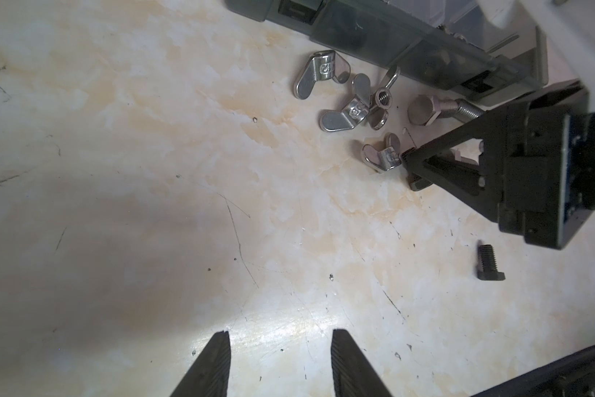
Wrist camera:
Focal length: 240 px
How far do I need to slide sideways to line up with the black hex bolt @ (488,274), in centimeters?
Right 20.7 centimeters.

In the direction the fingers point, how far is the black hex bolt @ (488,274) ahead of the jaws, in centimeters?
~12.2 centimeters.

